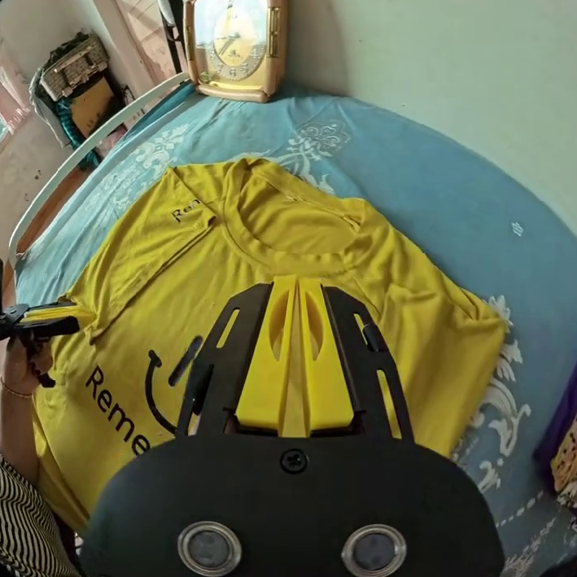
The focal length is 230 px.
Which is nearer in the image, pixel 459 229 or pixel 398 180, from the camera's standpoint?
pixel 459 229

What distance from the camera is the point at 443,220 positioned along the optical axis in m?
0.28

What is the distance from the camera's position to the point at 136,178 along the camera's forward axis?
0.46m

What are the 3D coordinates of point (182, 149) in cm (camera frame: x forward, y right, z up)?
(45.7, -25.7, 33.4)

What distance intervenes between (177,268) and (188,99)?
692mm

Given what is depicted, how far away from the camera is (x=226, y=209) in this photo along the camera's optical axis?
13.29 inches

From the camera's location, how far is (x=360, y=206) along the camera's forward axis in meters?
0.28

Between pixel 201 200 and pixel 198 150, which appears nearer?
pixel 201 200

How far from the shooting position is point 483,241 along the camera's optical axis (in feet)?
0.85

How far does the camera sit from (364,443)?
0.05m

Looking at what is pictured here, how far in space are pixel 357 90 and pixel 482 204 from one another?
386 mm

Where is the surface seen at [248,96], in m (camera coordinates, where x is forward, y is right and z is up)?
(0.478, -0.109, 0.513)

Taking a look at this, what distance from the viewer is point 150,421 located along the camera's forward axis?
0.24 metres

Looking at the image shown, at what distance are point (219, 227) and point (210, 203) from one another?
0.06 metres

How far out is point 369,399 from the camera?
0.06m

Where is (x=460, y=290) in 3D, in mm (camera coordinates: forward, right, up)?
(232, 209, -4)

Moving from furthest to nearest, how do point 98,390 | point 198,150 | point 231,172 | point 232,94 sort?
point 232,94 → point 198,150 → point 231,172 → point 98,390

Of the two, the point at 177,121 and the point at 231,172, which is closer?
the point at 231,172

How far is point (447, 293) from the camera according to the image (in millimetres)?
235

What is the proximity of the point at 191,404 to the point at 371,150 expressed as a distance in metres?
0.44

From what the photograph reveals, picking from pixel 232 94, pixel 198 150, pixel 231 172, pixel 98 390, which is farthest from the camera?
pixel 232 94

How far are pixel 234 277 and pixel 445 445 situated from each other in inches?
12.87

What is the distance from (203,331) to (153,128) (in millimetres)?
693
